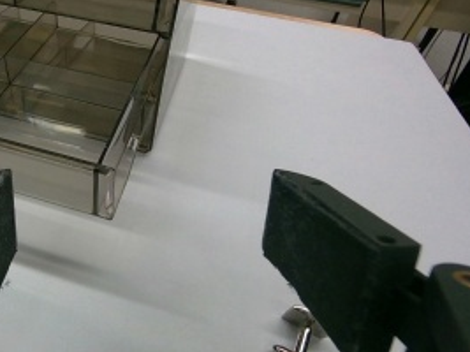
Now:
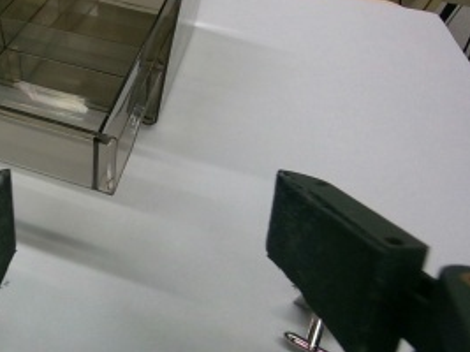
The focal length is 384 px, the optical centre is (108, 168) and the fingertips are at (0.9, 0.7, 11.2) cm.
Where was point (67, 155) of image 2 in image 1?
[69, 184]
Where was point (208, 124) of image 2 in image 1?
[200, 150]
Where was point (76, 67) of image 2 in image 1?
[75, 101]
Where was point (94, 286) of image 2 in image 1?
[93, 304]
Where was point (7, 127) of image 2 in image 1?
[14, 159]
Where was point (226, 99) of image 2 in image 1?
[216, 127]
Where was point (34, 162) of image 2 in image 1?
[38, 190]
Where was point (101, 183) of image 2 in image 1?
[100, 209]
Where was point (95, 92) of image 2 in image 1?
[95, 124]
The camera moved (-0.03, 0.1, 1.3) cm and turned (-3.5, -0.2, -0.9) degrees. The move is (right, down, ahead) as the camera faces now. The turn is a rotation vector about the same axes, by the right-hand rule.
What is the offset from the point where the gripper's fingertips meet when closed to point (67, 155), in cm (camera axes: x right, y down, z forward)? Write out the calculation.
Same point in image 1: (69, 184)
Lens distortion: small
With the camera's turn undone = (69, 184) rotated by (3.5, 0.2, 0.9) degrees = (70, 160)
Parallax in y = 160 - 155 = 5 px, too small to triangulate
Depth by eye ≈ 12.8 cm
Right of the camera = (x - centre x) × depth / focal length = (67 - 108) × 12.8 / 384 = -1.4 cm
Down from the camera = (y - centre y) × depth / focal length = (155 - 168) × 12.8 / 384 = -0.4 cm
Offset = (right, down, depth) - fingertips = (-1.4, -0.4, 12.8) - (0.9, 0.7, 11.2) = (-2.3, -1.1, 1.6) cm
Between the fingers? no
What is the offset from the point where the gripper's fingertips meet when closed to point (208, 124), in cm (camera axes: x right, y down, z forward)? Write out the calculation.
Same point in image 1: (200, 150)
Lens distortion: small
With the camera's turn undone = (200, 150) rotated by (3.5, 0.2, 0.9) degrees = (202, 128)
Parallax in x = 202 - 208 = -6 px, too small to triangulate
Depth by eye ≈ 21.7 cm
Right of the camera = (x - centre x) × depth / focal length = (208 - 108) × 21.7 / 384 = 5.7 cm
Down from the camera = (y - centre y) × depth / focal length = (124 - 168) × 21.7 / 384 = -2.5 cm
Offset = (right, down, depth) - fingertips = (5.7, -2.5, 21.7) - (0.9, 0.7, 11.2) = (4.8, -3.2, 10.5) cm
Between the fingers? no
